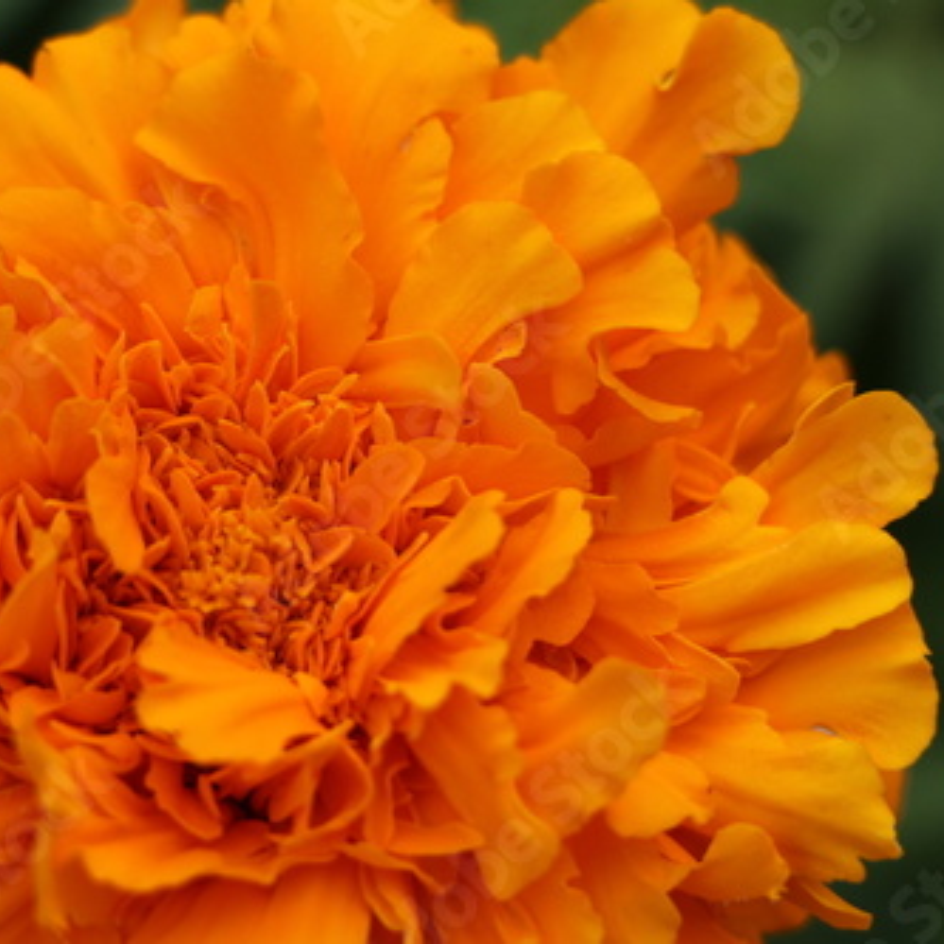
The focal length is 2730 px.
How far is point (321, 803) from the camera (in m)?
0.146
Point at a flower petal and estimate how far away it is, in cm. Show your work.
Location: (273, 188)
Edges: (202, 63), (358, 347)
Apparent size = √((358 - 202)² + (347 - 63)²) = 324 px
Real size ≈ 1.8 cm
Depth = focal length × real size / apparent size = 2730 × 1.8 / 324 = 15.2 cm
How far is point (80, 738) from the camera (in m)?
0.143
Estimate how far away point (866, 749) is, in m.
0.152
